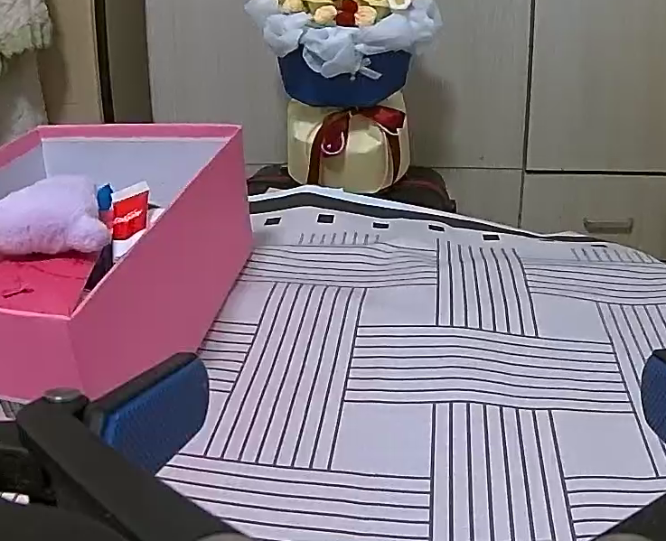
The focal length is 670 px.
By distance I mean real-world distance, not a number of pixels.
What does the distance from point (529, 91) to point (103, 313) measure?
1.002 metres

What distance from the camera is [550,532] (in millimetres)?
305

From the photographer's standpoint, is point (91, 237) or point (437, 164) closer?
point (91, 237)

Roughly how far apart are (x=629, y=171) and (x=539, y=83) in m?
0.251

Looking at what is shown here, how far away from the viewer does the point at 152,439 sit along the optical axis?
11.0 cm

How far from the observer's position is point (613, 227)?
1.238 metres

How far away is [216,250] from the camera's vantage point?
48.7 cm

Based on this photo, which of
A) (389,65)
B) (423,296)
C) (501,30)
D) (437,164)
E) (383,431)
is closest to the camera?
(383,431)

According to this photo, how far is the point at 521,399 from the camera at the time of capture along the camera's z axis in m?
0.403

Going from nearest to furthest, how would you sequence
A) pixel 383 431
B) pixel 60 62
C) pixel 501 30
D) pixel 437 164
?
pixel 383 431, pixel 501 30, pixel 437 164, pixel 60 62

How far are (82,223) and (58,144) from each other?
20.6 centimetres

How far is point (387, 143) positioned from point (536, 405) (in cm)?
67.1

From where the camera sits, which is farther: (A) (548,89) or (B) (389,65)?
(A) (548,89)

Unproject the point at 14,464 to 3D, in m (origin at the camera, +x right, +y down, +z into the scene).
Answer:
(-0.046, 0.028, 0.086)

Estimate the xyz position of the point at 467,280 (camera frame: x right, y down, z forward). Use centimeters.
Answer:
(10.7, 0.8, 52.7)

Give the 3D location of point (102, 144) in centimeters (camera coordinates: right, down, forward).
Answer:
(-20.4, -10.5, 55.9)

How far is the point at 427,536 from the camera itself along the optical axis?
1.019 ft

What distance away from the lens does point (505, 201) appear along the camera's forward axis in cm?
124.2

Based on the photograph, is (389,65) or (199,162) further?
(389,65)

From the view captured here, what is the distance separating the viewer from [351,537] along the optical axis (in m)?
0.312

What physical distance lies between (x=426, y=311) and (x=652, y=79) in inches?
34.53

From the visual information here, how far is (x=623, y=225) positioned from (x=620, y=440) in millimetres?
979

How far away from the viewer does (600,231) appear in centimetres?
124.9
